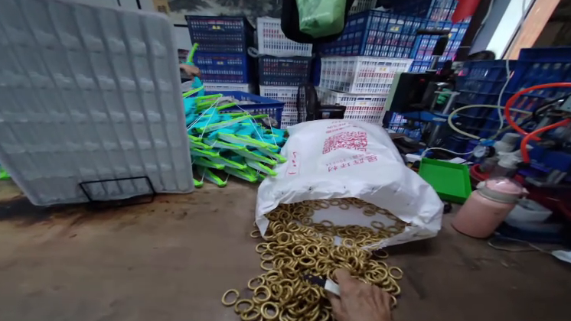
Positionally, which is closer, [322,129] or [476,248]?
[476,248]

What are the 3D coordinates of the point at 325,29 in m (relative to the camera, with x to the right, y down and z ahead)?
(0.128, -0.554, 0.769)

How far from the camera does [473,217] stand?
0.526m

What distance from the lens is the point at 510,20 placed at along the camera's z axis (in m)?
1.985

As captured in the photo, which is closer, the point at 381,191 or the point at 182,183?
the point at 381,191

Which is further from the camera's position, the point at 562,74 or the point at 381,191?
the point at 562,74

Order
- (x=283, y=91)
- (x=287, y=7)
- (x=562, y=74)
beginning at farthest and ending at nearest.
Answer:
(x=283, y=91) > (x=287, y=7) > (x=562, y=74)

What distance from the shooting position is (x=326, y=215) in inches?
24.13

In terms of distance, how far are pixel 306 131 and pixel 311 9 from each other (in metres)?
0.499

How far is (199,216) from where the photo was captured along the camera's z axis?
0.608m

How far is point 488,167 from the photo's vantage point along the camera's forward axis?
622 millimetres

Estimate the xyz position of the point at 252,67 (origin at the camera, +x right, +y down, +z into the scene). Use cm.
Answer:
(-40.5, -153.8, 299.7)

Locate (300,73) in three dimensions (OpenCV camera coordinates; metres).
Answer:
(0.177, -1.291, 2.695)

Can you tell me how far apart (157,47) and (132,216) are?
519 mm

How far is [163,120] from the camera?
1.882 feet

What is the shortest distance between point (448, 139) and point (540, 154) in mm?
653

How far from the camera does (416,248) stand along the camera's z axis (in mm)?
515

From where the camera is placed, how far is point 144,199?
0.678m

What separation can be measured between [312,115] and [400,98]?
62.5cm

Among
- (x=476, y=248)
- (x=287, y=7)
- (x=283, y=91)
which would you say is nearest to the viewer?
(x=476, y=248)

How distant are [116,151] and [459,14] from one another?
139.3 cm

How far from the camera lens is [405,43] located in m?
2.126

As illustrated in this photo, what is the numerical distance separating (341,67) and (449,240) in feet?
7.758
